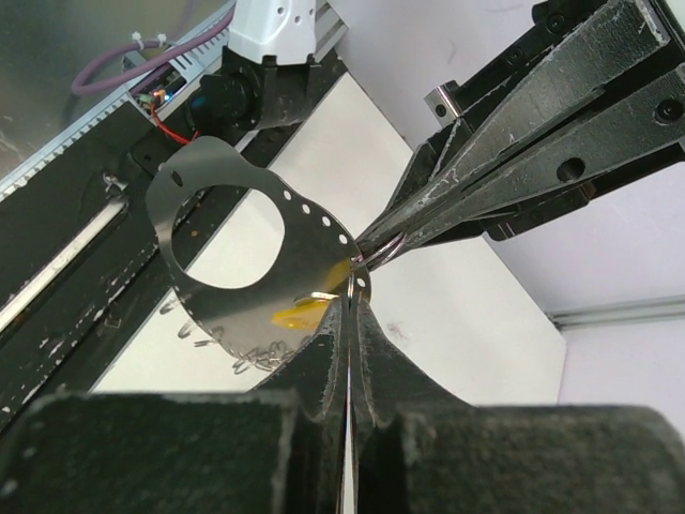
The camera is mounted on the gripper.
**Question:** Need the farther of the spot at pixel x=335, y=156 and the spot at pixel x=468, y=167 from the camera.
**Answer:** the spot at pixel x=335, y=156

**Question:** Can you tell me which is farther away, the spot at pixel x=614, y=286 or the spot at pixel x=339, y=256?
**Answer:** the spot at pixel x=614, y=286

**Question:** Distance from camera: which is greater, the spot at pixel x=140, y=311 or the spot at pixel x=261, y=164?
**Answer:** the spot at pixel x=261, y=164

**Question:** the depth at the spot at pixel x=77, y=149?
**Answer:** 42.1 cm

